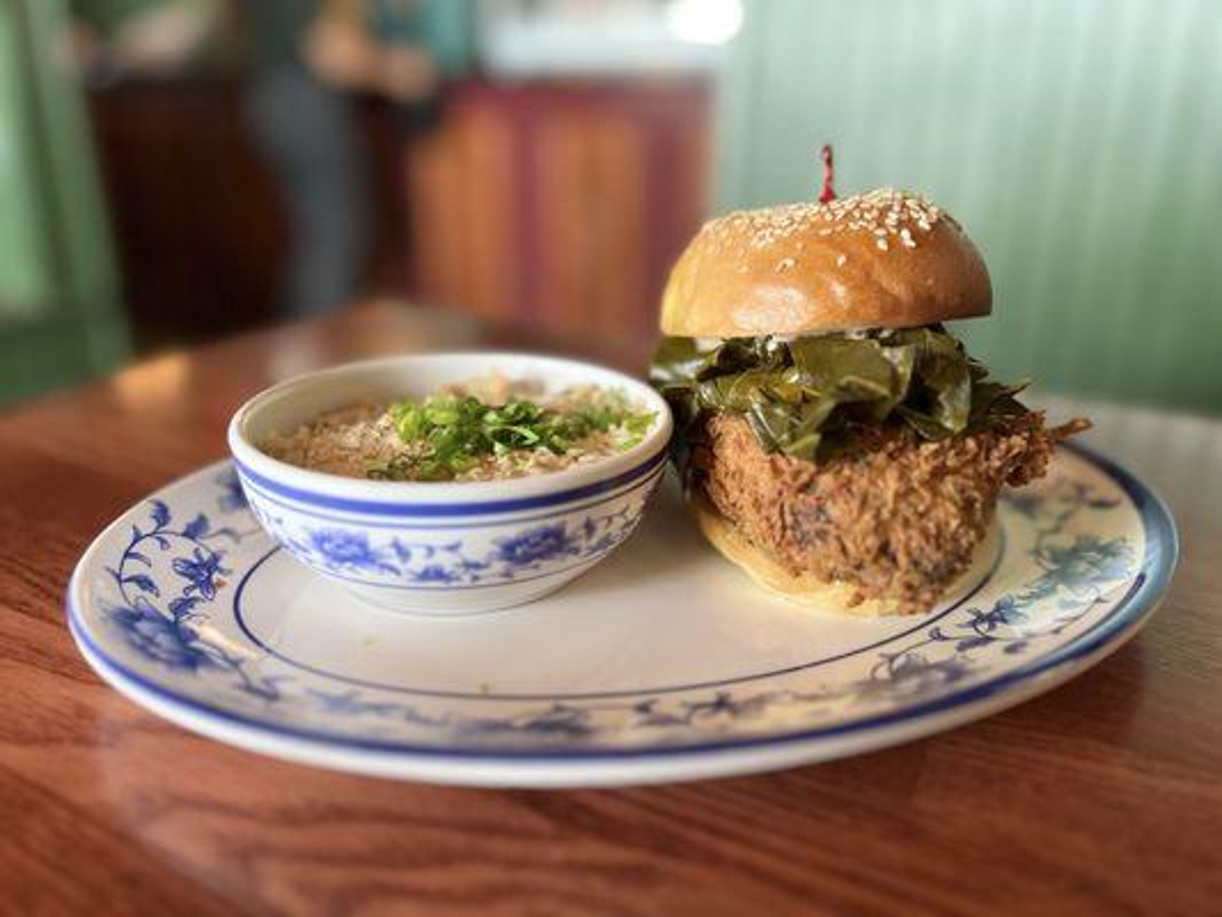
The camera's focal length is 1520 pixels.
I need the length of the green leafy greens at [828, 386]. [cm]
~10.3 cm

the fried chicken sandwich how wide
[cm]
~12.0 cm

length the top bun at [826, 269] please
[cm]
~9.0 cm

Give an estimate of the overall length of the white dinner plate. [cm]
~27.1 cm

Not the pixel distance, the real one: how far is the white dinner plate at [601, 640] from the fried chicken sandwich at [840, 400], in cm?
~9.1 cm

